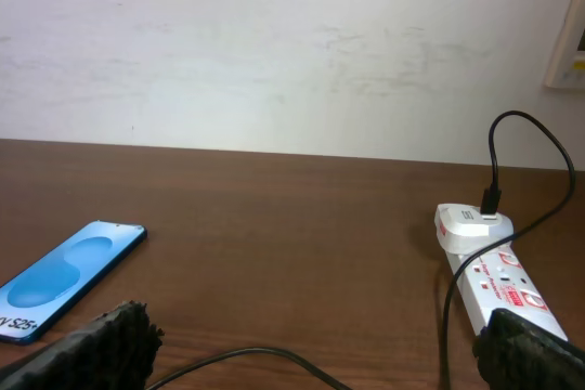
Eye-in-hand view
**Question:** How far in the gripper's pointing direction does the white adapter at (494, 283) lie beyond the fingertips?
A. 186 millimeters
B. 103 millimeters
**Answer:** A.

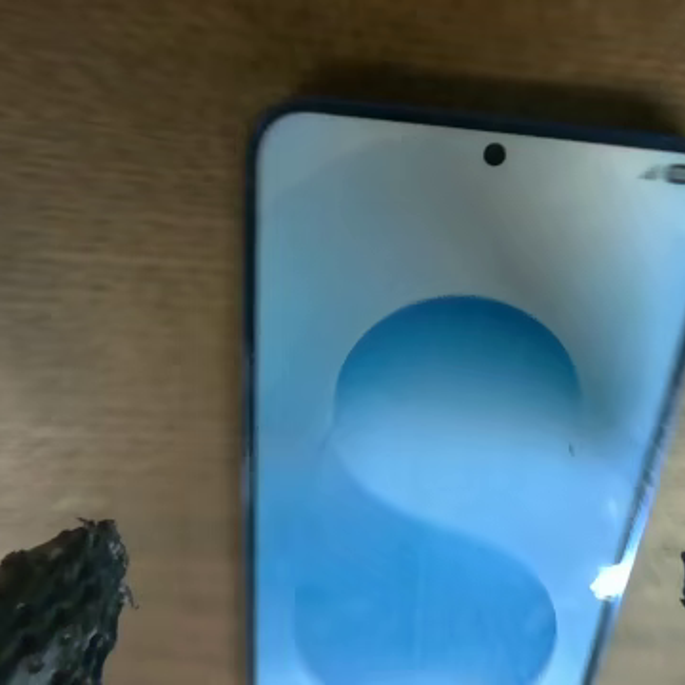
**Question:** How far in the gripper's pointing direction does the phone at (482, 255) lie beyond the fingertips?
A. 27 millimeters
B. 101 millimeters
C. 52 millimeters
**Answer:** A.

